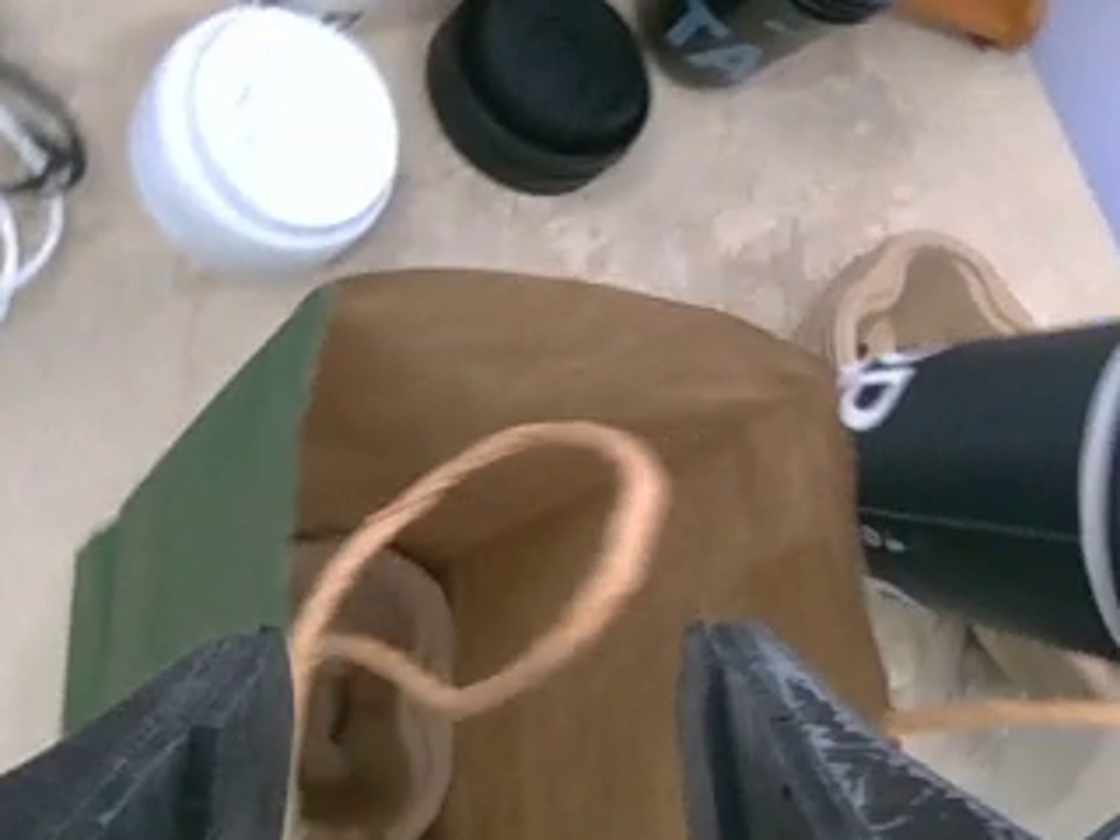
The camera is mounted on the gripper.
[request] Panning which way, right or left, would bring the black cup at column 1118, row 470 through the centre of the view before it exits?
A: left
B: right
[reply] B
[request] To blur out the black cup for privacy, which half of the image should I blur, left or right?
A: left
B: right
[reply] B
